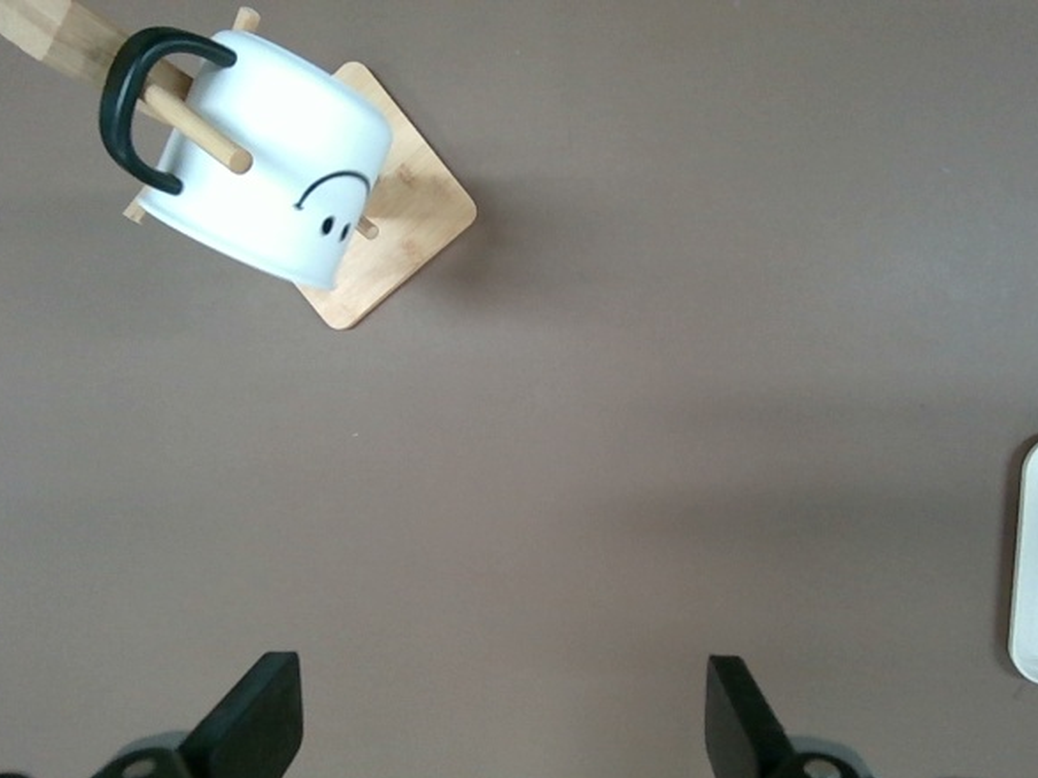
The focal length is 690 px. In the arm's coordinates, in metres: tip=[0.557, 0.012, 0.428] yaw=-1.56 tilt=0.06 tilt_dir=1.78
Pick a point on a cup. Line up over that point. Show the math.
Cup: pixel (284, 217)
Where the gripper would land: (567, 454)
Gap right in the image ≈ -0.107 m
Gap up in the image ≈ 0.143 m
Image right, in the arm's axes = (cos(yaw), sin(yaw)) = (cos(-1.56), sin(-1.56)) = (0.011, -1.000)
Image up, in the arm's axes = (-sin(yaw), cos(yaw)) = (1.000, 0.011)
Move = gap right × image right + gap up × image up = -0.107 × (0.011, -1.000) + 0.143 × (1.000, 0.011) = (0.142, 0.109) m
New position = tip + move = (0.557, 0.012) + (0.142, 0.109) = (0.699, 0.121) m
Length of the move = √(0.142² + 0.109²) = 0.179 m
Lined up before the move (within 0.02 m)? 0.179 ≥ 0.02, so no
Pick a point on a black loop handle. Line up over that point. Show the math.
Black loop handle: pixel (154, 43)
Where the gripper would land: (567, 454)
Gap right in the image ≈ -0.141 m
Gap up in the image ≈ 0.202 m
Image right, in the arm's axes = (cos(yaw), sin(yaw)) = (cos(-1.56), sin(-1.56)) = (0.011, -1.000)
Image up, in the arm's axes = (-sin(yaw), cos(yaw)) = (1.000, 0.011)
Move = gap right × image right + gap up × image up = -0.141 × (0.011, -1.000) + 0.202 × (1.000, 0.011) = (0.200, 0.143) m
New position = tip + move = (0.557, 0.012) + (0.200, 0.143) = (0.757, 0.155) m
Length of the move = √(0.200² + 0.143²) = 0.246 m
Lined up before the move (within 0.02 m)? 0.246 ≥ 0.02, so no
